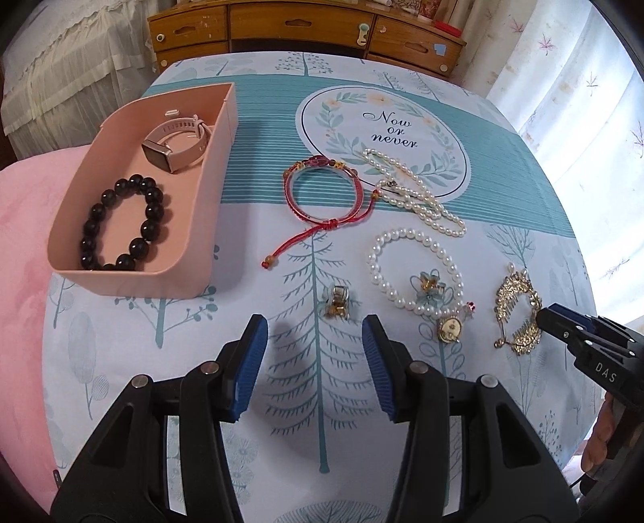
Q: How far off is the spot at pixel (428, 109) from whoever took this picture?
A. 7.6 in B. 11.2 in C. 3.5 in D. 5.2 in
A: B
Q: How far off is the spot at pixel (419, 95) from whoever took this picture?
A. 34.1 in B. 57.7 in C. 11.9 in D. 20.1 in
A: C
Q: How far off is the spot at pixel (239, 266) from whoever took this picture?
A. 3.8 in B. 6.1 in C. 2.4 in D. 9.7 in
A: B
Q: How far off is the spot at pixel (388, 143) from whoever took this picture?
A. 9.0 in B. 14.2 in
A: A
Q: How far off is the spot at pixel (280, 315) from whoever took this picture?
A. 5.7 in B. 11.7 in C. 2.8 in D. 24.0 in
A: A
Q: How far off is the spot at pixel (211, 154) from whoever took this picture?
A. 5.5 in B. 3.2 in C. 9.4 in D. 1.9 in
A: A
